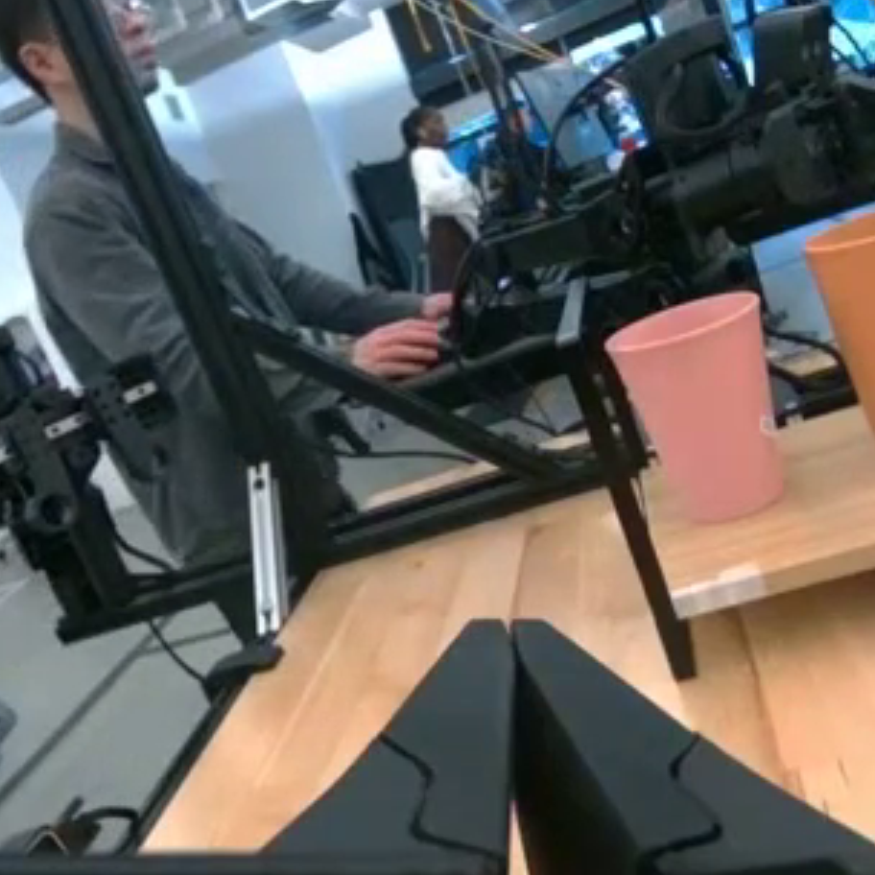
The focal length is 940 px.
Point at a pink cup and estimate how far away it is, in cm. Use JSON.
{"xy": [689, 349], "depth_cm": 46.6}
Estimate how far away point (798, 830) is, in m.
0.061
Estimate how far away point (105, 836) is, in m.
0.506
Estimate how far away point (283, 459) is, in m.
0.819
